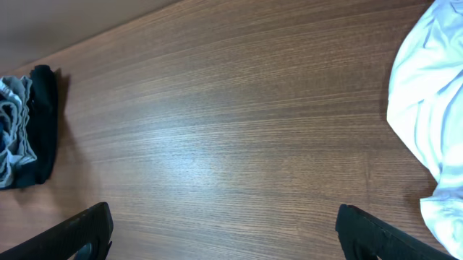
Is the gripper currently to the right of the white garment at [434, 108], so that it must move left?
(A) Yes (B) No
B
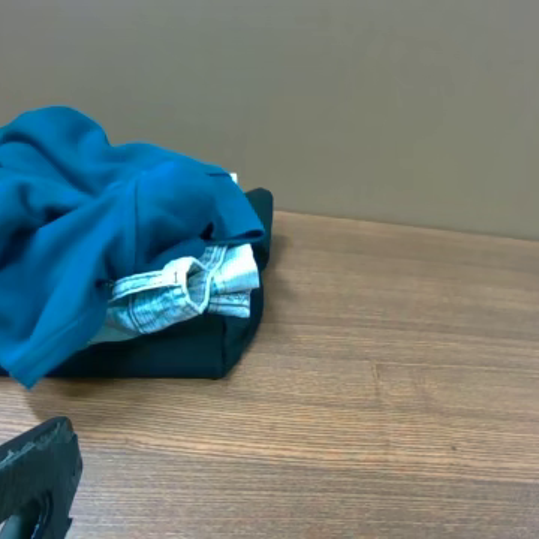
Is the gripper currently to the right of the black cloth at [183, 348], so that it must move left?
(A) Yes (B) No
A
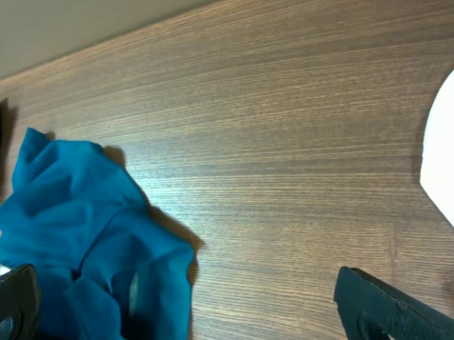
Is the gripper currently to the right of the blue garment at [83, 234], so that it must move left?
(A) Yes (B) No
A
